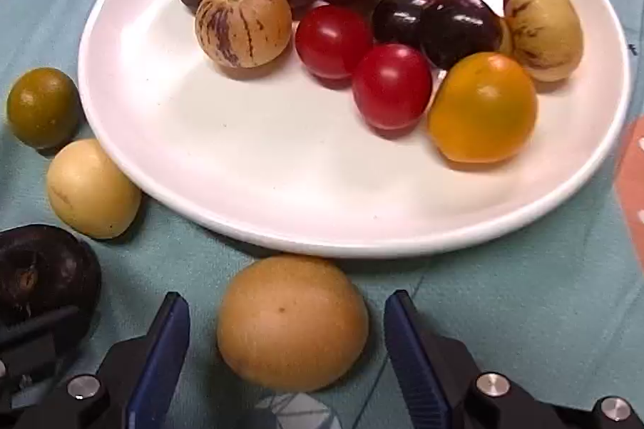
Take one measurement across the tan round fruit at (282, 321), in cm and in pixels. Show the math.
True size ≈ 4.4 cm
Edge pixels: (219, 311), (367, 335)
Size in the image = sqrt((367 - 219)^2 + (335 - 311)^2) = 150 px
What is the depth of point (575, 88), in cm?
15.7
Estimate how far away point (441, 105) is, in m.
0.143
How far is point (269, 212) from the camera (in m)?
0.149
